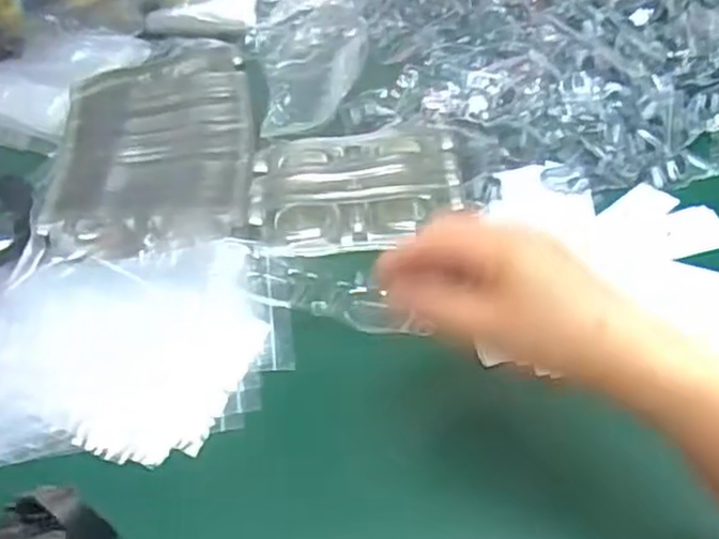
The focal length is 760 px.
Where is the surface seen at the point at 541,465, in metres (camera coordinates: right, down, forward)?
(0.118, 0.127, 0.495)

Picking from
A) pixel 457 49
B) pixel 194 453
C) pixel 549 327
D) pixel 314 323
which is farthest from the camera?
pixel 457 49

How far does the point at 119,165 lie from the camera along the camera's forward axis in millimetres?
595

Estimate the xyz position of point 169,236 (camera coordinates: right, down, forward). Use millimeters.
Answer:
(-145, -25, 585)

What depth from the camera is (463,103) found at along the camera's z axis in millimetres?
621

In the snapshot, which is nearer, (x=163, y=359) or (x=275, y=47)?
(x=163, y=359)

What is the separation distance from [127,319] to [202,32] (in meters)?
0.38

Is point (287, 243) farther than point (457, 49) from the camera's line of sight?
No

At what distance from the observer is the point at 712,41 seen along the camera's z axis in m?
0.68

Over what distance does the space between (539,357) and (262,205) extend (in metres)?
0.28

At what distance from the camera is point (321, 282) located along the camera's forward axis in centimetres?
53.5

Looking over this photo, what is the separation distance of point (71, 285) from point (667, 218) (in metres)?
0.45

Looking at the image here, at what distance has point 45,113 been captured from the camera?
687mm

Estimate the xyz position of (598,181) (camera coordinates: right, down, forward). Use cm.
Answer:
(18.3, -6.7, 58.4)

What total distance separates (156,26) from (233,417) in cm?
48.0

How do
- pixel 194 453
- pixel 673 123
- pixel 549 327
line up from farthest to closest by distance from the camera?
pixel 673 123, pixel 194 453, pixel 549 327

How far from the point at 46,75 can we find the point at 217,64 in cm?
16.8

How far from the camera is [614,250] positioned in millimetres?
555

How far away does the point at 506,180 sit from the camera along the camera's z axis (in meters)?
0.59

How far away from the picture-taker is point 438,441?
511 millimetres

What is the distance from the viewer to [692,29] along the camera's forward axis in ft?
2.26

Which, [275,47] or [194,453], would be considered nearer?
[194,453]

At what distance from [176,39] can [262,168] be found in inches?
11.09
